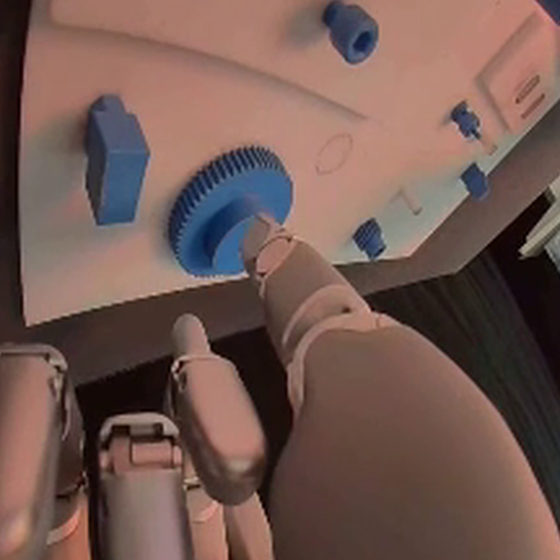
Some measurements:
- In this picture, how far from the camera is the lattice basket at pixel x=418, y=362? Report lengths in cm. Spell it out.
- not visible
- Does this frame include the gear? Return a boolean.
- true
